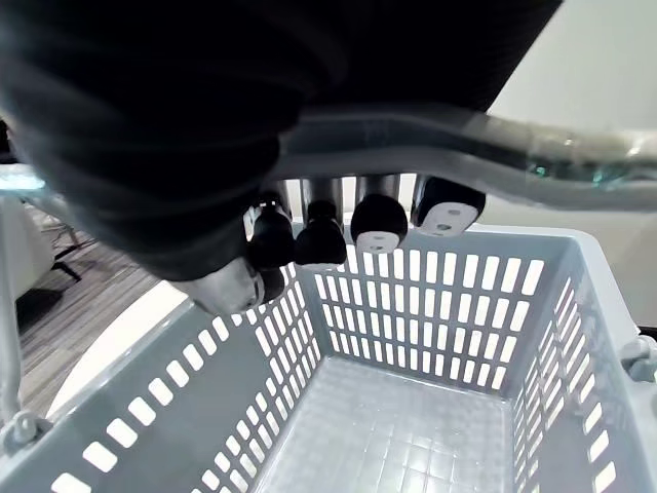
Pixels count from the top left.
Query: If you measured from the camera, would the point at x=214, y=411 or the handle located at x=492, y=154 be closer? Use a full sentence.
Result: The point at x=214, y=411 and the handle located at x=492, y=154 differ in depth, and the closer of them is the handle located at x=492, y=154.
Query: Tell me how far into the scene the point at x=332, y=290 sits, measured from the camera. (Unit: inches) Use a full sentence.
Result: The camera is separated from the point at x=332, y=290 by 13.8 inches.
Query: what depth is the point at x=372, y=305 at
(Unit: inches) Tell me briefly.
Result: The depth at the point at x=372, y=305 is 13.3 inches.
